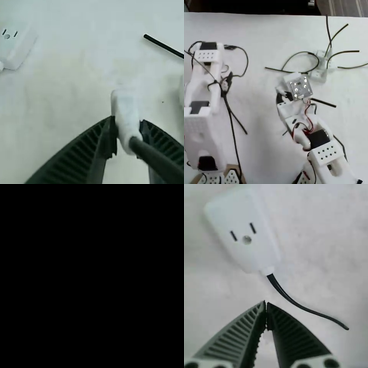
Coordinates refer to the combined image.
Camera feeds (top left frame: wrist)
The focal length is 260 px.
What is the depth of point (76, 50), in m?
0.270
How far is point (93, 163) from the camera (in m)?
0.102
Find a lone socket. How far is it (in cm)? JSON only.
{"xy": [11, 46], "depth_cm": 25.9}
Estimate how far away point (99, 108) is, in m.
0.234
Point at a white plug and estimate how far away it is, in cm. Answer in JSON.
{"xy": [124, 114], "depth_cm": 13.6}
